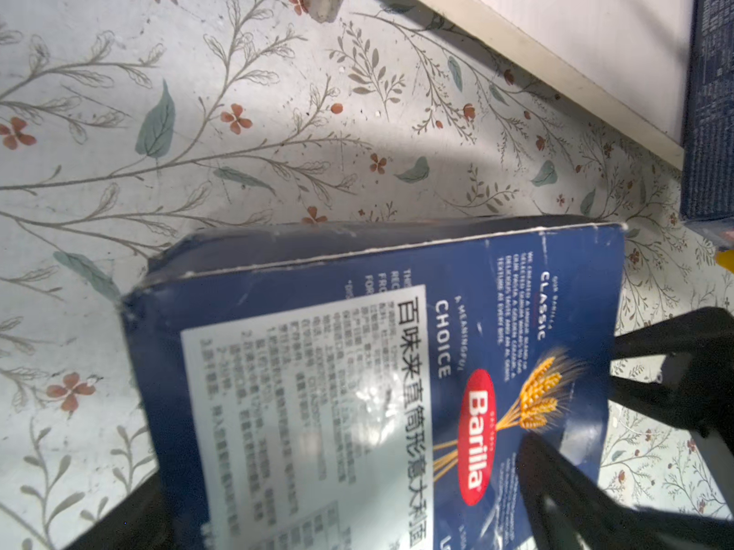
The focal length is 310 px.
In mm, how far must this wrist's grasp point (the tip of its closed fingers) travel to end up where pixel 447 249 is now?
64

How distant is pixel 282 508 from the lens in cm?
7.8

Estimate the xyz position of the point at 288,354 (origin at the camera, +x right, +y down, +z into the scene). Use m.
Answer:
(-0.019, 0.018, 0.076)

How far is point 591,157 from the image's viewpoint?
28.8cm

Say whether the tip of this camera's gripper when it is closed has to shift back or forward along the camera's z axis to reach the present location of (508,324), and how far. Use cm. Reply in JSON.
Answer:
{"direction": "forward", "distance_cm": 2.3}

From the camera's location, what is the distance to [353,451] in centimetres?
8.8

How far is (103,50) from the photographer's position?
13.9 cm

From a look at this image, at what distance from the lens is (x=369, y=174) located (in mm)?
194

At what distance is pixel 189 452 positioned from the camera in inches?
2.76

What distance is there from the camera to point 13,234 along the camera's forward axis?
0.127 metres

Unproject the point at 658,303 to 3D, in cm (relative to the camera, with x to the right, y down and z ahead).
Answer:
(31.9, 2.9, 33.8)

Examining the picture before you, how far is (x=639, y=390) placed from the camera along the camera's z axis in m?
0.174

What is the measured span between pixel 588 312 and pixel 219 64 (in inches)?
8.27

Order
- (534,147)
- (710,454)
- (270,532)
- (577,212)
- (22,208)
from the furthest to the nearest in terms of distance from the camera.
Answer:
1. (577,212)
2. (534,147)
3. (710,454)
4. (22,208)
5. (270,532)

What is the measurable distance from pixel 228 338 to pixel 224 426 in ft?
0.064

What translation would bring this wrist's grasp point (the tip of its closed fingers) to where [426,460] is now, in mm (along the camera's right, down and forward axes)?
(21, 6, 8)

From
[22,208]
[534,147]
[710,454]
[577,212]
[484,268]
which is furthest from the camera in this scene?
[577,212]

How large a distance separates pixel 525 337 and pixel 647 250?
0.322 m

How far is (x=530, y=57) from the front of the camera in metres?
0.171

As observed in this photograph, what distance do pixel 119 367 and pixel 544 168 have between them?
0.315 meters

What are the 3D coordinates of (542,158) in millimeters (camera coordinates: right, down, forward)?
(147, -91, 260)

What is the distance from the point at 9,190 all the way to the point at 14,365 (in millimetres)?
67

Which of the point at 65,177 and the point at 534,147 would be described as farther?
the point at 534,147

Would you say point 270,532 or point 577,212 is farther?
point 577,212

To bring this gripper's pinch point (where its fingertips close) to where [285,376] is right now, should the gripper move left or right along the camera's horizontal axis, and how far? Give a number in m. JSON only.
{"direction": "left", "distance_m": 0.019}

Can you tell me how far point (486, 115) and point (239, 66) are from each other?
17.4 centimetres
